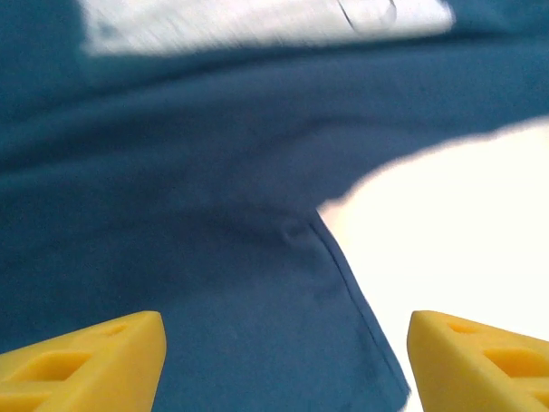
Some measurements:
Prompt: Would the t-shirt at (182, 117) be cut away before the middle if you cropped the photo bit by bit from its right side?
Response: no

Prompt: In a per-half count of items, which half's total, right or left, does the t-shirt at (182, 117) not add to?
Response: right

